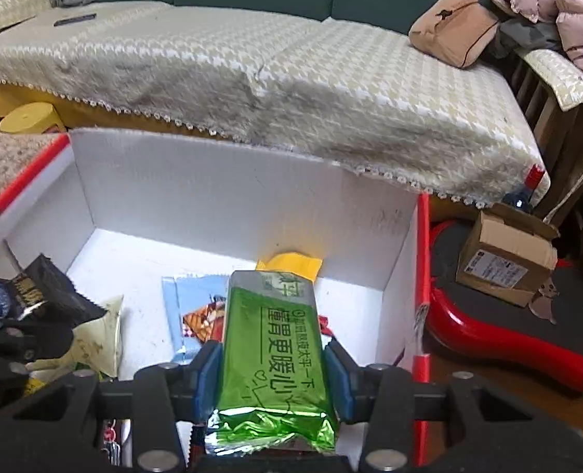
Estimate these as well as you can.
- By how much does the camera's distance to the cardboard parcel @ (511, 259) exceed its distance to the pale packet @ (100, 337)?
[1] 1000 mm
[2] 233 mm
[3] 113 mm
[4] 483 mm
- [4]
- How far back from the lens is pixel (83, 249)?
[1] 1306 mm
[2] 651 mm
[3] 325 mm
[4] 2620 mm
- [3]
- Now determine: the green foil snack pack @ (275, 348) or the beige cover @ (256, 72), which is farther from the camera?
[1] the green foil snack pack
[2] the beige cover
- [2]
